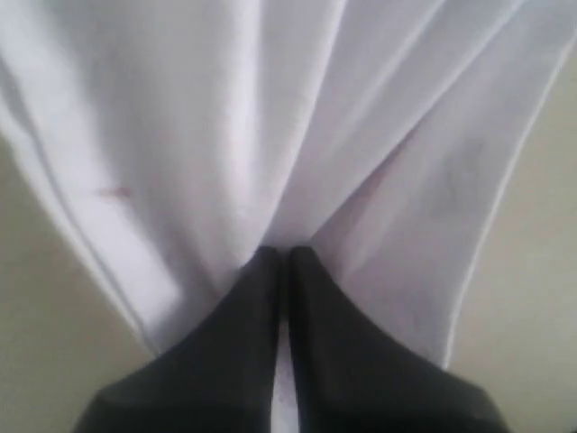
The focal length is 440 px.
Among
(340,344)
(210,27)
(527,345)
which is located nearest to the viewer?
(340,344)

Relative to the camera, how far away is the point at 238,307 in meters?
0.088

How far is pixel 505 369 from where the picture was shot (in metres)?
0.165

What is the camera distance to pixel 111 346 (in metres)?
0.122

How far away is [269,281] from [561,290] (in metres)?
0.118

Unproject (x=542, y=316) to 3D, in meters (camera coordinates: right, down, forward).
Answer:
(0.092, 0.043, 0.161)

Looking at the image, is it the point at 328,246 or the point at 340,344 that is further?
the point at 328,246

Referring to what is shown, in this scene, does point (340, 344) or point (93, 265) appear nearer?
point (340, 344)

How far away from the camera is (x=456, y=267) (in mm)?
144

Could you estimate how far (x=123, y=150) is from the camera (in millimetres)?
117

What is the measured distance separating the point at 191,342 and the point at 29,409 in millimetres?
77

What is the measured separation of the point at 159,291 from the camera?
0.414 ft

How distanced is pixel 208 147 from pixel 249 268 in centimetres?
3.5

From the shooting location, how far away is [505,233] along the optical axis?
0.143 m

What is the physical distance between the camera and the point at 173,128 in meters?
0.117

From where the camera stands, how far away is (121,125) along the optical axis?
0.115 meters

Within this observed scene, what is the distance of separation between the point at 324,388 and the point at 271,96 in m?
0.079

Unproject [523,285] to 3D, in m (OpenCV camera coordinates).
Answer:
(0.081, 0.030, 0.153)

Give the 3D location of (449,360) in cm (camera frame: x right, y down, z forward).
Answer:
(5.6, 5.7, 15.5)

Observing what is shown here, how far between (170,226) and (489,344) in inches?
4.62

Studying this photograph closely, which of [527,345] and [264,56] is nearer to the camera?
[264,56]

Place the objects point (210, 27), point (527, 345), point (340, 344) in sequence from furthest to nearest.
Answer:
point (527, 345) → point (210, 27) → point (340, 344)

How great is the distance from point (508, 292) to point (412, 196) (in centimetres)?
5.2
